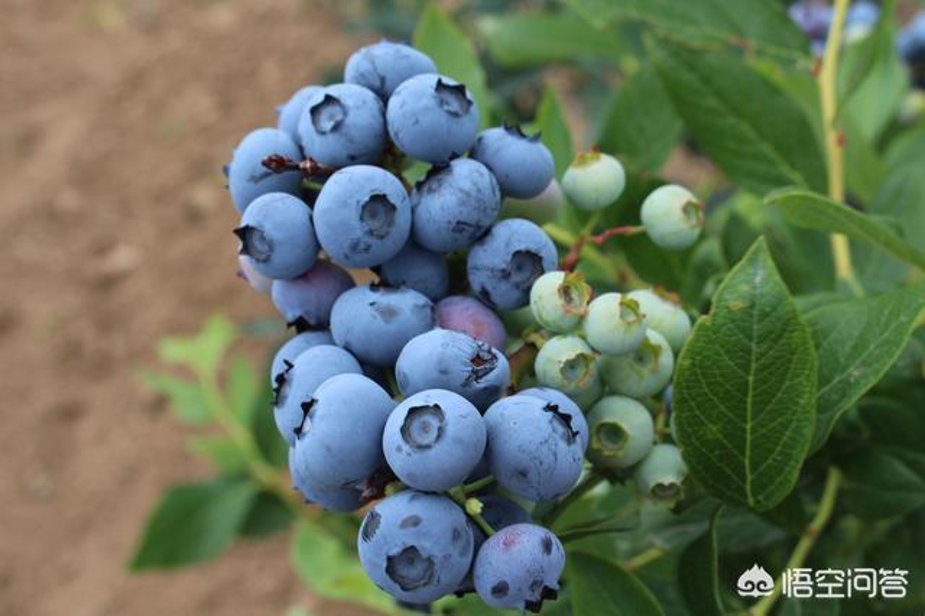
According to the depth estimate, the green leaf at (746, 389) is 9.3 inches from the camera.
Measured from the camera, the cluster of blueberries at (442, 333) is 8.6 inches away.
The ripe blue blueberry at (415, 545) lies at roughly 8.3 inches from the camera.
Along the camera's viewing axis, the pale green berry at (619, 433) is 9.2 inches out.
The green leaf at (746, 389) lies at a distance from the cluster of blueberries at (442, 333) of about 2.0 inches.
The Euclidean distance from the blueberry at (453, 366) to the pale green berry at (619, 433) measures 1.3 inches.
